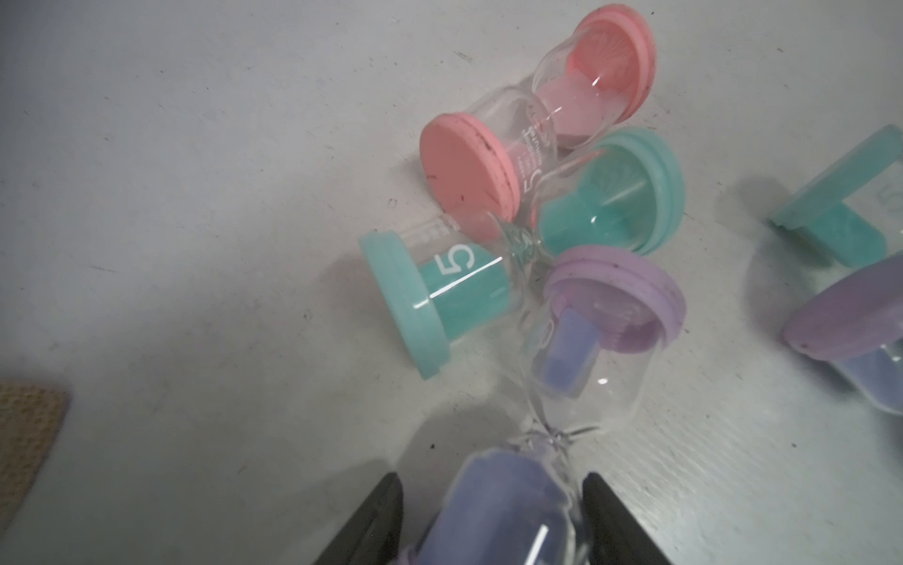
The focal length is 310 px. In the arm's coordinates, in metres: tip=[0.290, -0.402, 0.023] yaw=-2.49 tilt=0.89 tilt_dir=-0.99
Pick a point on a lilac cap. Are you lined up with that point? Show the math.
Lilac cap: at (842, 309)
Spot straight below the gripper: (470, 474)
Gap right in the image ≈ 0.132 m
Gap up in the image ≈ 0.050 m
Image right, in the arm's axes = (cos(yaw), sin(yaw)) = (cos(-2.49), sin(-2.49)) = (-0.795, -0.606)
Image up, in the arm's axes = (-sin(yaw), cos(yaw)) = (0.606, -0.795)
Move = gap right × image right + gap up × image up = 0.132 × (-0.795, -0.606) + 0.050 × (0.606, -0.795) = (-0.075, -0.120) m
Target = tip + move = (0.290, -0.402) + (-0.075, -0.120) = (0.215, -0.522) m
Length of the move = √((-0.075)² + (-0.120)²) = 0.142 m
Lined up (within 0.02 m)? 0.142 ≥ 0.02, so no
